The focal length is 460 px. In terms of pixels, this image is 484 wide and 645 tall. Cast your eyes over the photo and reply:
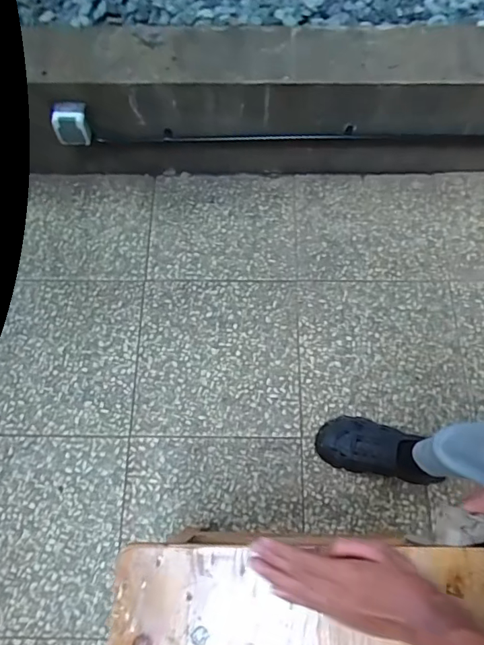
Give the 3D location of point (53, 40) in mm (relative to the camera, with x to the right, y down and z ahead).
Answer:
(-445, -665, 1083)

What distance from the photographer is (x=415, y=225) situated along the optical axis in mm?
1257

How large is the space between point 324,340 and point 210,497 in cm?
45.5

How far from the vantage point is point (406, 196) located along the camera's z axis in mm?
1286

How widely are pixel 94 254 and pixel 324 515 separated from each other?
86.5 cm

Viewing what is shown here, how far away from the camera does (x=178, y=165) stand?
1.305 m

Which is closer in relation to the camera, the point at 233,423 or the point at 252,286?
the point at 233,423

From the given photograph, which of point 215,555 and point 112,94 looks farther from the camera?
point 112,94

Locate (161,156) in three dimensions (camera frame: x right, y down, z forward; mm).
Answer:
(-222, -460, 1277)

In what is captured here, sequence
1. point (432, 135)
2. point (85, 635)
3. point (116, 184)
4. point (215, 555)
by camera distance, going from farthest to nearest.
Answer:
point (116, 184) > point (432, 135) > point (85, 635) > point (215, 555)

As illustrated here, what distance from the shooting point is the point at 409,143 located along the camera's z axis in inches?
47.66

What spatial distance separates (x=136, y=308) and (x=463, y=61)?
99.0 centimetres

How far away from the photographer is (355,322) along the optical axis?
1.165 metres

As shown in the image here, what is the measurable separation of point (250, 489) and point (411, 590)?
0.603m

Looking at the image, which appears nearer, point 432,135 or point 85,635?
point 85,635

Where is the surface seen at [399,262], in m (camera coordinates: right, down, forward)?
(0.417, -0.160, 1.224)

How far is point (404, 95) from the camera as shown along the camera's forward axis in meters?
1.063

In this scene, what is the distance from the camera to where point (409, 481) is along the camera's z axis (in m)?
1.033

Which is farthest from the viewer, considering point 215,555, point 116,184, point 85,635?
point 116,184

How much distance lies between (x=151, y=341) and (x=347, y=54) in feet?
2.679

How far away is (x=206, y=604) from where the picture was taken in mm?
509

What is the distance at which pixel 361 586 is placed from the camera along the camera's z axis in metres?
0.463

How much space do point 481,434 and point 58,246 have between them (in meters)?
1.090
